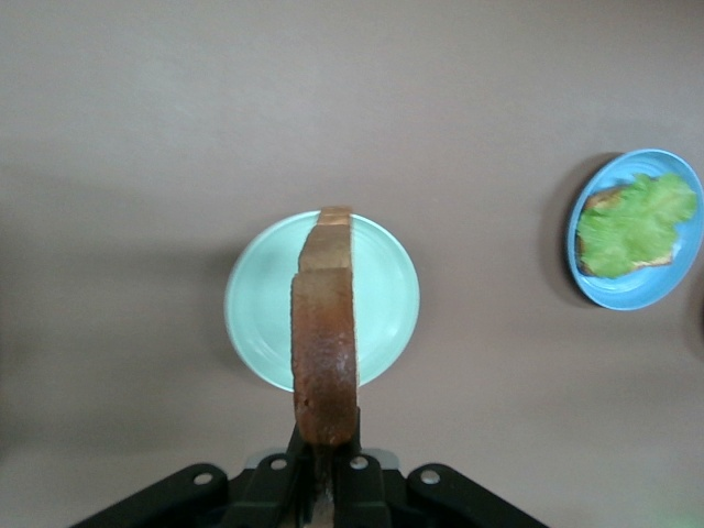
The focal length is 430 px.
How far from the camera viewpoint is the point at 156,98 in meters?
0.386

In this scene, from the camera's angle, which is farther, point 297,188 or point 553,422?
point 553,422

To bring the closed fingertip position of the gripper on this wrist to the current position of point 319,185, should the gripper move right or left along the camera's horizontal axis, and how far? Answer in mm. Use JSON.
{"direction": "left", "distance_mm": 26}

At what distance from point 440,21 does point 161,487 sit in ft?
1.531

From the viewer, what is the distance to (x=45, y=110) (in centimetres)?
36.8

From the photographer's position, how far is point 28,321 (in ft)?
1.315

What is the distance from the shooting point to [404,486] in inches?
4.44

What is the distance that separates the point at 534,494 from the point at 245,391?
0.440 m

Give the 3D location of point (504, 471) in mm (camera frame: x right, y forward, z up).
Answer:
(204, 580, -278)

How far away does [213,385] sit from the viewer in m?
0.458

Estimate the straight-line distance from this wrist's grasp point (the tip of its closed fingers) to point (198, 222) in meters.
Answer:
0.311

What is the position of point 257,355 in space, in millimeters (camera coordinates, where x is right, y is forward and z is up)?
(-102, 446, -91)

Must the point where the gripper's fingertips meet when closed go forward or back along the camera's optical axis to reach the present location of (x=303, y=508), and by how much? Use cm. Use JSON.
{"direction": "back", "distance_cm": 3.9}

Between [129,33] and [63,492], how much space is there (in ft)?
1.508

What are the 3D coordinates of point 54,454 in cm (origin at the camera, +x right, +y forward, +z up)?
(-30.8, 43.3, -19.1)

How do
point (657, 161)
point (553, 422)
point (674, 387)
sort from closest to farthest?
point (657, 161), point (553, 422), point (674, 387)

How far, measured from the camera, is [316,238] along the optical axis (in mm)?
146

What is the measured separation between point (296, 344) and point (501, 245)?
0.427 meters

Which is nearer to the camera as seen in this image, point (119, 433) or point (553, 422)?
point (119, 433)

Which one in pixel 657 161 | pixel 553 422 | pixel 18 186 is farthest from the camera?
pixel 553 422

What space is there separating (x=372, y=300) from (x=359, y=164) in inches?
5.82

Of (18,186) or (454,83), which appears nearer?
(18,186)

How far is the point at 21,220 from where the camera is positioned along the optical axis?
0.382 m

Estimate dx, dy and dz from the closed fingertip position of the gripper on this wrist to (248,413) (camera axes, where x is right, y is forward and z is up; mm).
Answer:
(-109, 309, -99)

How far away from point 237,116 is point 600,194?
1.368 feet

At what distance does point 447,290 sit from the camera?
0.499 meters

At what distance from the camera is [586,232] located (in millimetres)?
501
